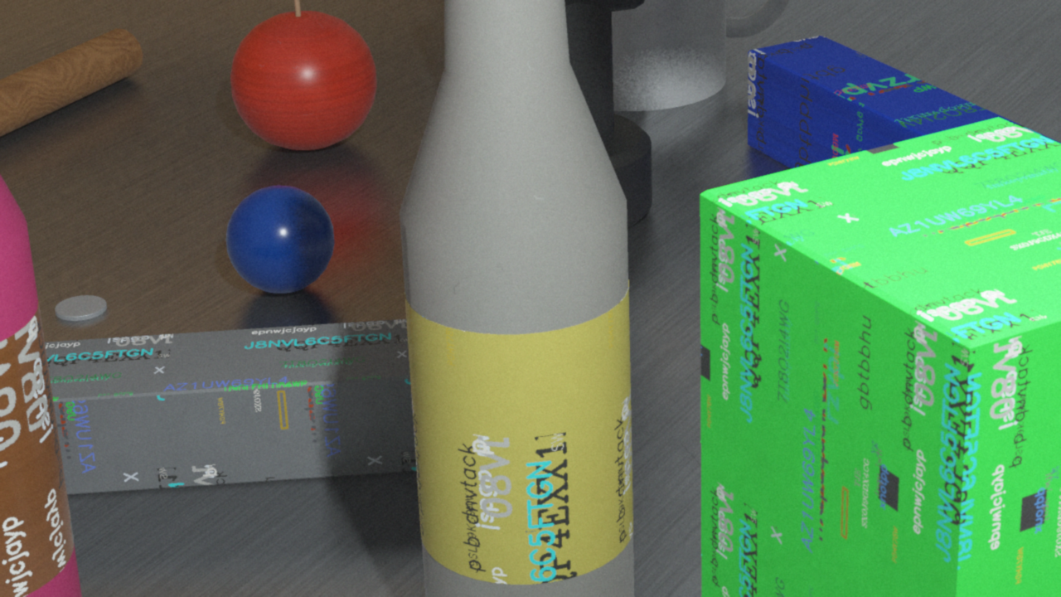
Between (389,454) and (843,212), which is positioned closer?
(843,212)

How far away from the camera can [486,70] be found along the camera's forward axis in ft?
1.739

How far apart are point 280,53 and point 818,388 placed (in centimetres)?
63.1

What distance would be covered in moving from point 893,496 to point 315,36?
65.2 cm

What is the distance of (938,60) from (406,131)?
0.909 feet

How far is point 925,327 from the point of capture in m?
0.332

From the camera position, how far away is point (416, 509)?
27.27 inches

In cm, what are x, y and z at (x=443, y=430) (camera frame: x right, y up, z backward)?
(-2.3, -3.5, -56.5)

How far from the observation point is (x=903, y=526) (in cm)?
35.0

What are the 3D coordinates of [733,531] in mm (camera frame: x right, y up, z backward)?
(38, -44, -401)

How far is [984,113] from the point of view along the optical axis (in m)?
0.876

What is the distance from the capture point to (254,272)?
0.832 meters

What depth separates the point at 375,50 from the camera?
3.702 ft

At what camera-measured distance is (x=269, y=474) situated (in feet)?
2.333

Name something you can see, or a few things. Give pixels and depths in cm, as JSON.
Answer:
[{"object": "ball", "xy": [280, 239], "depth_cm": 82.5}]

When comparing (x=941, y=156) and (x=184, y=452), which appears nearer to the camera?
(x=941, y=156)

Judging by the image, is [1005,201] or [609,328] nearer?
[1005,201]

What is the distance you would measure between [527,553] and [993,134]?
8.46 inches
